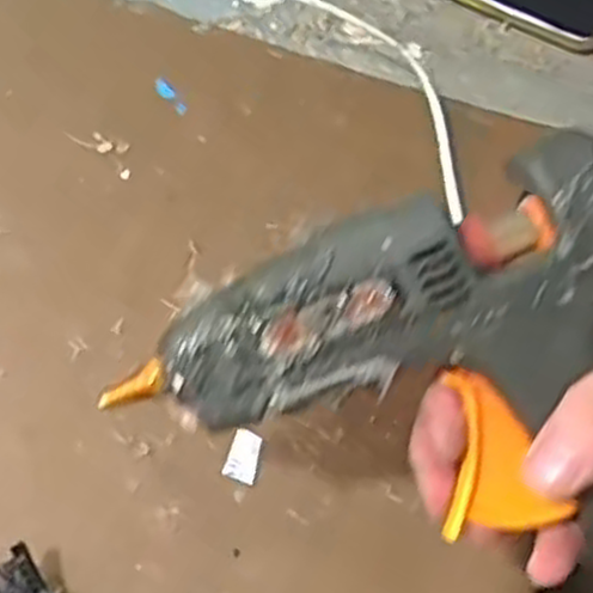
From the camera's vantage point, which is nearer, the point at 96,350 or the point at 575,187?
the point at 575,187

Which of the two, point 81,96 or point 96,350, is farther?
point 81,96

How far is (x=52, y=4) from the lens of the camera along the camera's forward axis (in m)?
0.562

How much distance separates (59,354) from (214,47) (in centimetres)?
22.4

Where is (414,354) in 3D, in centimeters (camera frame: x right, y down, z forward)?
(3.6, 1.7, 30.2)

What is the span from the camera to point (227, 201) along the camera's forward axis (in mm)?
488

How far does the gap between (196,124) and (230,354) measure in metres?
0.254

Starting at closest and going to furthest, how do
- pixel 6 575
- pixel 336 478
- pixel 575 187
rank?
pixel 575 187 < pixel 6 575 < pixel 336 478

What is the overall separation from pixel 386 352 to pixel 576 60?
0.332 metres

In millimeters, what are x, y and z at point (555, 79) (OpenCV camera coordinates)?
(151, -128, 552)

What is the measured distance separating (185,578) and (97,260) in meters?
0.165

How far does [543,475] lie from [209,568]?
0.488ft

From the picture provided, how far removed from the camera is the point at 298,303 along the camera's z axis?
0.974 feet

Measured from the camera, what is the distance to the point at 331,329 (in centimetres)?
29.8

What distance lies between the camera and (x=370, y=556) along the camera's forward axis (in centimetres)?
38.7

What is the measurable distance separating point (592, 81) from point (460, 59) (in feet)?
0.245

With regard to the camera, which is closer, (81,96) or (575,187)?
(575,187)

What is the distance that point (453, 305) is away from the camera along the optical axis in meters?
0.298

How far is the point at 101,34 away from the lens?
1.794ft

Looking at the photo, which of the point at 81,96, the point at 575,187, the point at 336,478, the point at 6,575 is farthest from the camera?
the point at 81,96

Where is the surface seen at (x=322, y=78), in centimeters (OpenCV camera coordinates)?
(1.6, -13.1, 54.4)

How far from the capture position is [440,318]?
299mm

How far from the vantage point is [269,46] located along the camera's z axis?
21.93 inches
